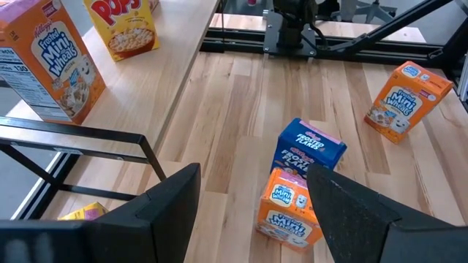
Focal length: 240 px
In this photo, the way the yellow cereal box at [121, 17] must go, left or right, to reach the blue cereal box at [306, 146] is right.
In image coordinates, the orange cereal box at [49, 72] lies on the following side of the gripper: left.
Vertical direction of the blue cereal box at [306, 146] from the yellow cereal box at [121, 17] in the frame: down
